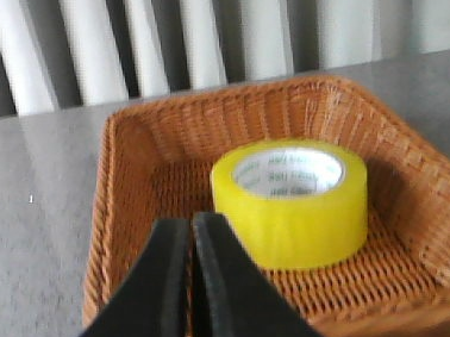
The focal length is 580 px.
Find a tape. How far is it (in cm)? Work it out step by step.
Location: (280, 210)
Edges: (214, 204), (367, 204)
Apparent size = 367 − 214 = 153 px
Physical size ≈ 10.6 cm
Depth = focal length × physical size ÷ apparent size = 580 × 10.6 ÷ 153 = 40.2 cm
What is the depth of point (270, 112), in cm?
57.1
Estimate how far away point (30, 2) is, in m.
0.735
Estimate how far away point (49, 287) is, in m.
0.436
